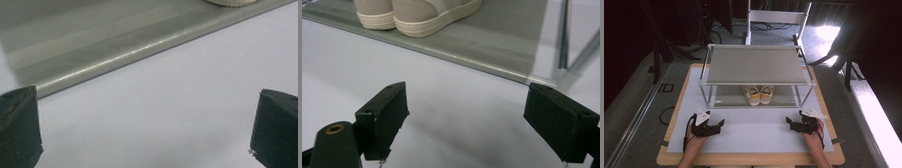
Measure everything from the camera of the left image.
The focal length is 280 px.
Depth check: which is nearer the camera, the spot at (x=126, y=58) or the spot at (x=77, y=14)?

The spot at (x=126, y=58)

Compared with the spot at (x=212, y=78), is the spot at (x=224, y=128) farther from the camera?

No

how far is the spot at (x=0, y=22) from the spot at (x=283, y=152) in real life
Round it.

21 centimetres

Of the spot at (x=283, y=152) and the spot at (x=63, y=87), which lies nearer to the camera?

The spot at (x=283, y=152)

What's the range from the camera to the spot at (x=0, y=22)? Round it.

21 centimetres

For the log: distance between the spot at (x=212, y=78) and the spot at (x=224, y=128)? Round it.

4 centimetres

